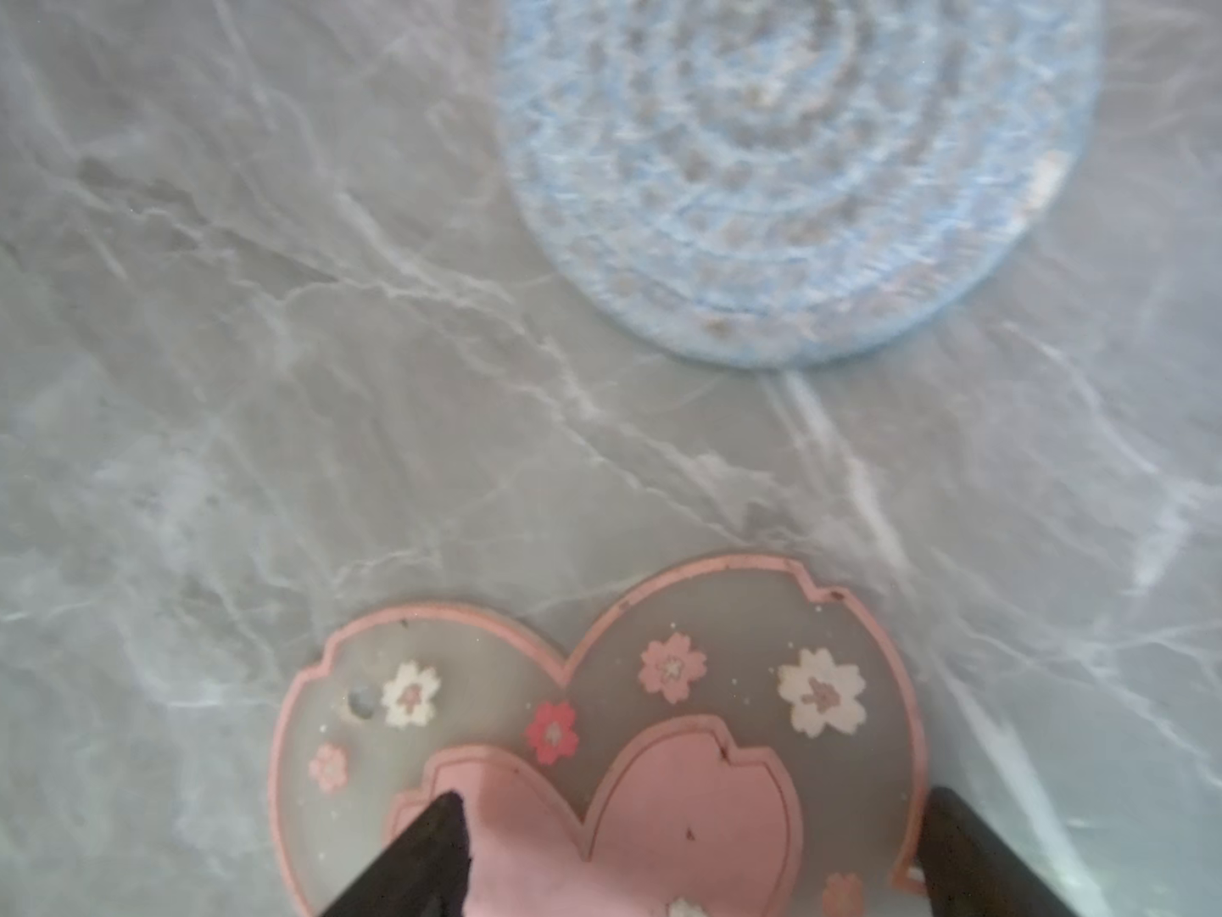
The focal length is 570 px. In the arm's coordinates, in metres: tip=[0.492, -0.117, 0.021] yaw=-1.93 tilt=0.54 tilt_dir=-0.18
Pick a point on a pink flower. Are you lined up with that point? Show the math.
Pink flower: pixel (672, 666)
Spot straight below the gripper: (692, 812)
Error right in the image ≈ -0.004 m
Error up in the image ≈ 0.024 m
Image right, in the arm's axes = (cos(yaw), sin(yaw)) = (cos(-1.93), sin(-1.93)) = (-0.352, -0.936)
Image up, in the arm's axes = (-sin(yaw), cos(yaw)) = (0.936, -0.352)
Move = error right * image right + error up * image up = -0.004 * (-0.352, -0.936) + 0.024 * (0.936, -0.352) = (0.024, -0.005) m
New position = tip + move = (0.492, -0.117) + (0.024, -0.005) = (0.516, -0.122) m
Length of the move = sqrt(0.024^2 + (-0.005)^2) = 0.025 m
Lined up (within 0.02 m)? 0.025 >= 0.02, so no
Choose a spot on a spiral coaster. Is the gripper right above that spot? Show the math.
Spiral coaster: pixel (778, 167)
Spot straight below the gripper: (692, 812)
Error right in the image ≈ 0.017 m
Error up in the image ≈ 0.107 m
Image right, in the arm's axes = (cos(yaw), sin(yaw)) = (cos(-1.93), sin(-1.93)) = (-0.352, -0.936)
Image up, in the arm's axes = (-sin(yaw), cos(yaw)) = (0.936, -0.352)
Move = error right * image right + error up * image up = 0.017 * (-0.352, -0.936) + 0.107 * (0.936, -0.352) = (0.094, -0.054) m
New position = tip + move = (0.492, -0.117) + (0.094, -0.054) = (0.586, -0.171) m
Length of the move = sqrt(0.094^2 + (-0.054)^2) = 0.108 m
Lined up (within 0.02 m)? 0.108 >= 0.02, so no
